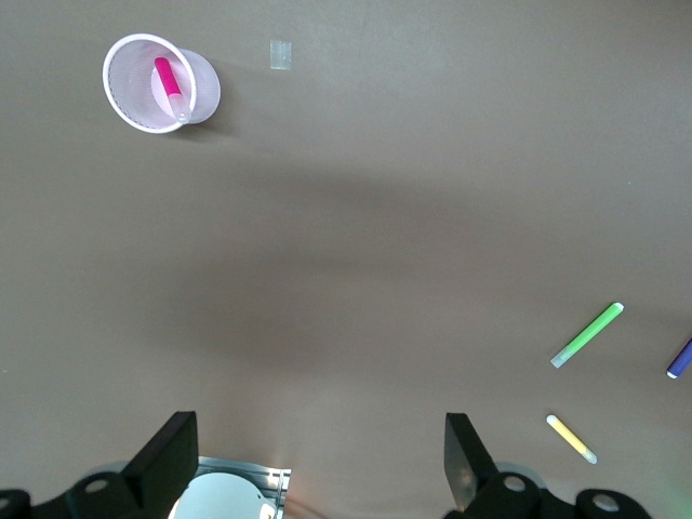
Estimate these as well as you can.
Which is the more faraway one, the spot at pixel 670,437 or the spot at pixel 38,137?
The spot at pixel 670,437.
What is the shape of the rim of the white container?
The rim of the container is round.
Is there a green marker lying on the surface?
Yes, a green marker is lying on the surface.
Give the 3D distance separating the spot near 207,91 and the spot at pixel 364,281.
Approximately 31.2 cm.
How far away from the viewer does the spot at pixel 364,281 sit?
Approximately 59.8 cm.
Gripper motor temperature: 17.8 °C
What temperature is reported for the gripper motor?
17.8 °C
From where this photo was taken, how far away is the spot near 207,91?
Approximately 46.0 cm.
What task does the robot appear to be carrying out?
The robot appears to be collecting markers and placing them in a cup.
